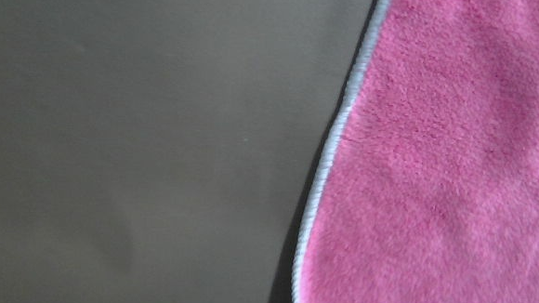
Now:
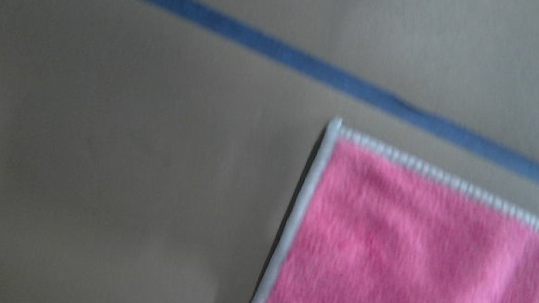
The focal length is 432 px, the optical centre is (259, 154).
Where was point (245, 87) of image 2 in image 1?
out of view
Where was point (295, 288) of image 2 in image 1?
[397, 49]
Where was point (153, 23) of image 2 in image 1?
out of view
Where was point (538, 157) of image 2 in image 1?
out of view
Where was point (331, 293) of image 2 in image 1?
[432, 52]
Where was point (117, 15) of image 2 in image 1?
out of view
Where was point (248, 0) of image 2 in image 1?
out of view
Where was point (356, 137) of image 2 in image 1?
out of view
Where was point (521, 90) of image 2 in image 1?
out of view
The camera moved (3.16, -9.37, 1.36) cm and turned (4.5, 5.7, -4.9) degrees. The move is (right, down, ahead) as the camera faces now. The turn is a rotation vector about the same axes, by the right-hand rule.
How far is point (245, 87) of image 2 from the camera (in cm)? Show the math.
Same point in image 1: out of view, so can't triangulate
Depth by eye ≈ 20.7 cm
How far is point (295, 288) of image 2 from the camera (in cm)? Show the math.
Same point in image 1: (397, 49)
Lens distortion: small
Corrected for the turn = (397, 49) rotated by (-4.5, -5.7, 4.9) degrees = (356, 96)
Disparity in y = 96 - 288 = -192 px
Pixels from centre = 96 - 154 = -58 px
Depth = (focal length * move down - pixels from centre * move ahead) / disparity = (432 * (-9.37) - (-58) * 1.36) / (-192) = (-4047.84 - (-78.88)) / (-192) = -3968.96 / (-192) = 20.7 cm
